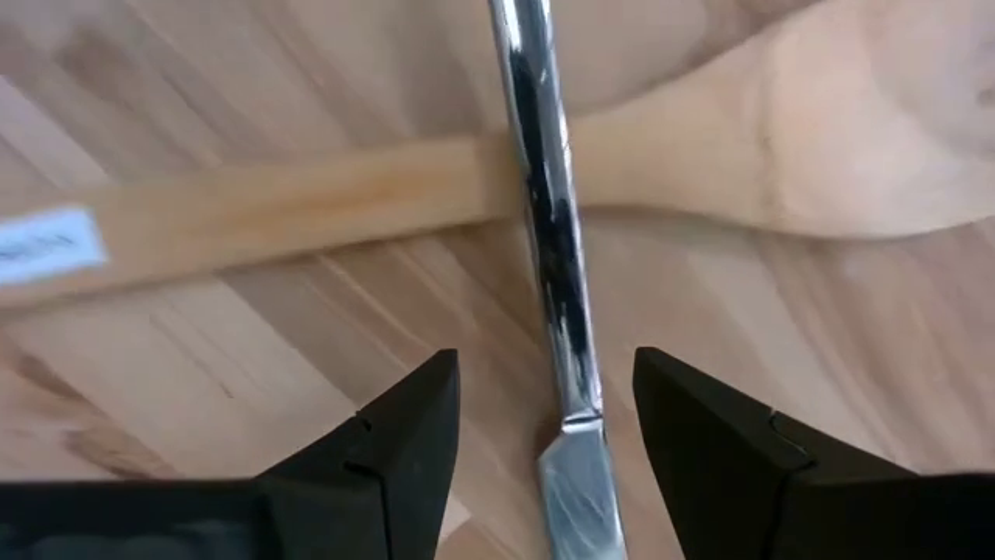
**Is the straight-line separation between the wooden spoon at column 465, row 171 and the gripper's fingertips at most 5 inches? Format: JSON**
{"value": true}

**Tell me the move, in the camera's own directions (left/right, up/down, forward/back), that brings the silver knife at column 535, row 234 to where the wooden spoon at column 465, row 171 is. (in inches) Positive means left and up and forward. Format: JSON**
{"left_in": 0.6, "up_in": 0.5, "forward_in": 0.0}

